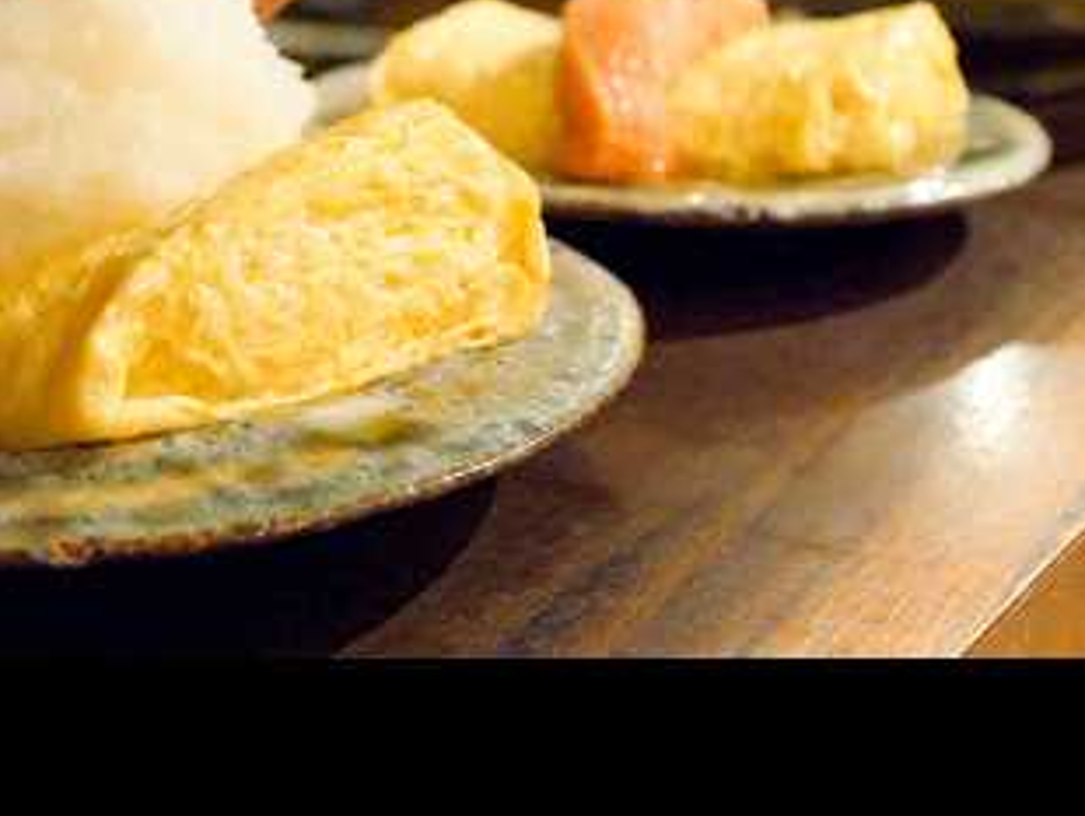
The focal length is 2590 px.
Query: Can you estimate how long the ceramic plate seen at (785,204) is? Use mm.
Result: 148mm.
